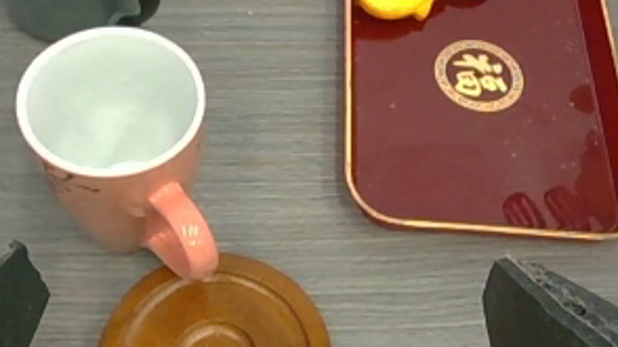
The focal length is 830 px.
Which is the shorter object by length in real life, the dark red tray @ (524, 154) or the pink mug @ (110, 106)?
pink mug
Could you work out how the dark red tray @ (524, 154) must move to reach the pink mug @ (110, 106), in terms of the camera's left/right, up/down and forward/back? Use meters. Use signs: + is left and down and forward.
0.227, -0.022, -0.070
